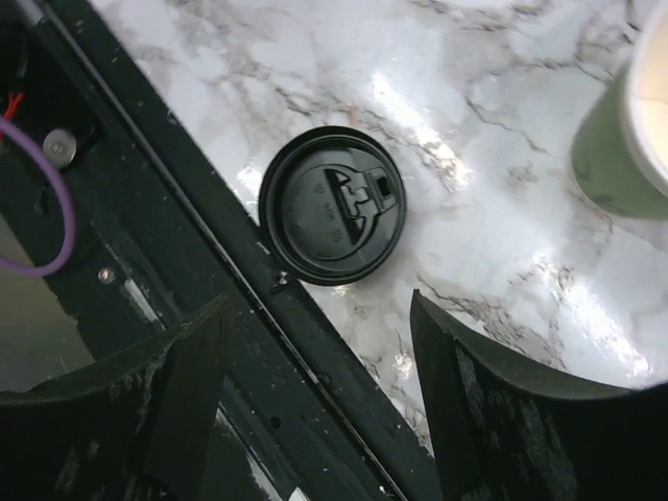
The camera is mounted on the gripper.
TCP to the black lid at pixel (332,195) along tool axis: 4.2 inches
